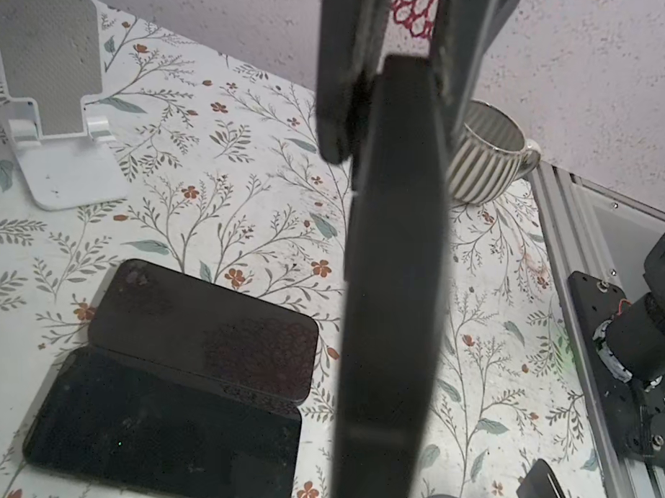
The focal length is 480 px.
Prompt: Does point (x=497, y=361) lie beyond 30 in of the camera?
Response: No.

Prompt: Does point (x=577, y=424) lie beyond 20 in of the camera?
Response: No.

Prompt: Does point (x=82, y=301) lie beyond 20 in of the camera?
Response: No.

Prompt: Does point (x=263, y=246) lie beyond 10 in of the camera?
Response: Yes.

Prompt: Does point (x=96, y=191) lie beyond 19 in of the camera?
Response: No.

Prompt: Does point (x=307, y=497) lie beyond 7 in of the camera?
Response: Yes.

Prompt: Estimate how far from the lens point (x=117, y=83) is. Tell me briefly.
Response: That's 19.2 in.

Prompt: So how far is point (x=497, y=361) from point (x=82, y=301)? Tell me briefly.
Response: That's roughly 12.9 in.

